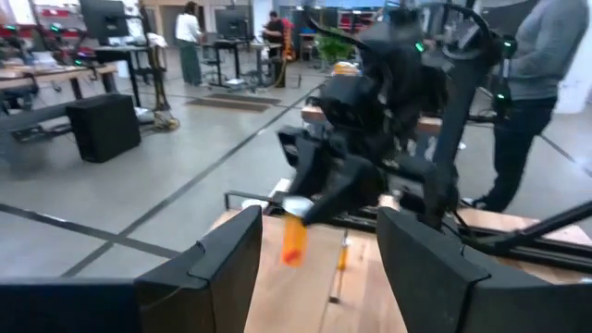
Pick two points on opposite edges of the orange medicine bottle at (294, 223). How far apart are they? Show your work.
Real size ≈ 6.5 cm
Endpoints: (288, 265), (299, 197)
Apparent size = √((299 − 288)² + (265 − 197)²) = 69 px
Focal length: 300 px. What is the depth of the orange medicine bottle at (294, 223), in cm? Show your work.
Depth = focal length × real size / apparent size = 300 × 6.5 / 69 = 28.3 cm
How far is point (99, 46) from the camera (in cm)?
336.8
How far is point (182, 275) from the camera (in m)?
0.059
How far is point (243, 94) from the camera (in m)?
5.293
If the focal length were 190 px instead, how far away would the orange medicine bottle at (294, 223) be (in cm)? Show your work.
Depth = focal length × real size / apparent size = 190 × 6.5 / 69 = 17.9 cm
